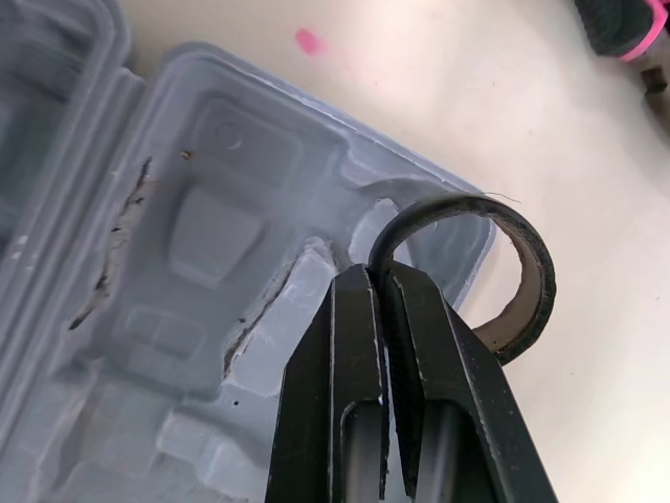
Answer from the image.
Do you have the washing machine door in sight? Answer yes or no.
No
